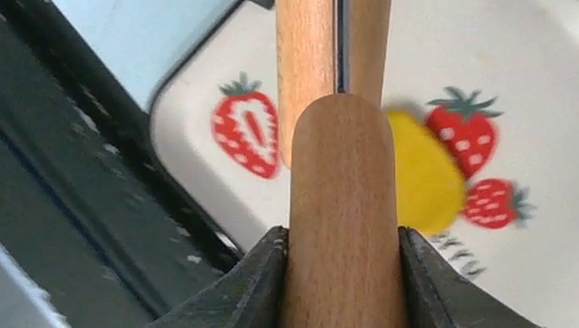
Find out if point 433,137 is farther than 0.6 m from the camera
True or false?
=> False.
How far into the scene is point 15,280, counting from the camera? Reply in plain English.
=> The depth at point 15,280 is 0.440 m.
I'd like the distance from the camera to point 516,290. Reply in plain English.
=> The distance from the camera to point 516,290 is 0.343 m.
Point 428,213 or point 130,78, farther from camera? Reply in plain English.
=> Checking point 428,213 against point 130,78, the farther from the camera turns out to be point 130,78.
Kindly provide the distance between point 516,290 and point 156,314. Reply in plain English.
=> Going straight from point 516,290 to point 156,314 covers 0.249 m.
